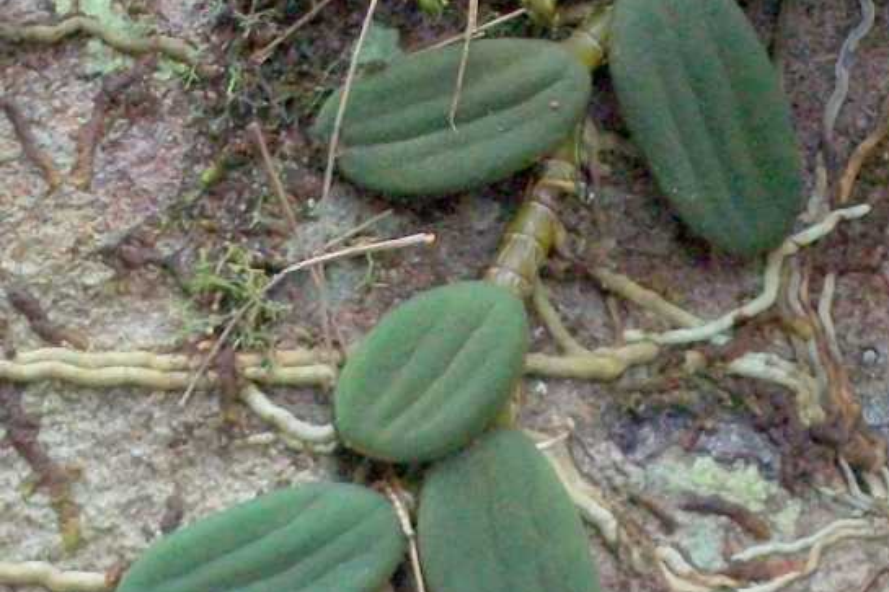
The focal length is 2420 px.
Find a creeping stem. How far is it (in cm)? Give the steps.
Location: (548, 180)
Opposite edges: (513, 291), (607, 4)
Span in pixels = sqrt((607 - 513)^2 + (291 - 4)^2) = 302 px
Physical span ≈ 3.1 cm
Distance from the camera = focal length * physical span / span in pixels = 2420 * 3.1 / 302 = 24.8 cm
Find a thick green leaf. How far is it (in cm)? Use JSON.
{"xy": [707, 108], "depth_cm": 24.6}
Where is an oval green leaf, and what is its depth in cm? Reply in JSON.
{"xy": [263, 571], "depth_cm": 23.0}
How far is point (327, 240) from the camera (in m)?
0.246
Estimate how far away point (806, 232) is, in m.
0.254
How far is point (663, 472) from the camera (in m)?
0.250
